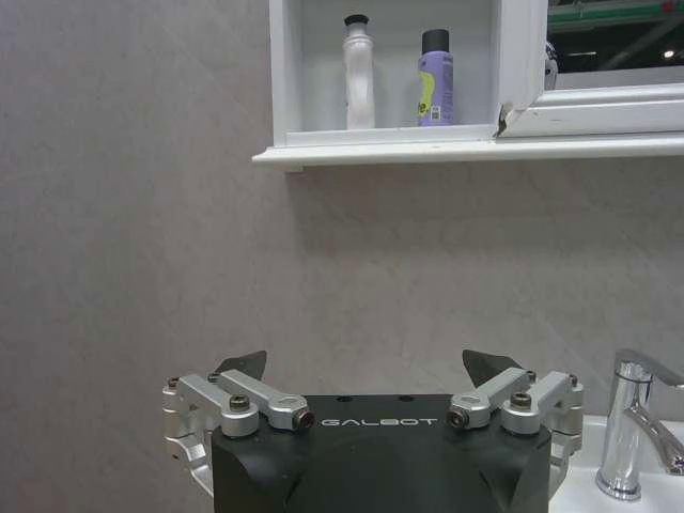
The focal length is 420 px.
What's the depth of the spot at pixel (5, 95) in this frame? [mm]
It's 691 mm away.
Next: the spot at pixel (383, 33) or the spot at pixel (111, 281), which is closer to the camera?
The spot at pixel (383, 33), by the look of it.
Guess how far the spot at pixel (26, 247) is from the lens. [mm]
It's about 724 mm away.
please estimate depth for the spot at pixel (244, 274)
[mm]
Depth: 665 mm.
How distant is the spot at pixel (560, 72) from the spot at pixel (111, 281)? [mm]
Straight line: 746 mm.
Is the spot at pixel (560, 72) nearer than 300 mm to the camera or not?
no
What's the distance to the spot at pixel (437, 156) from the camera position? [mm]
Looks like 479 mm.
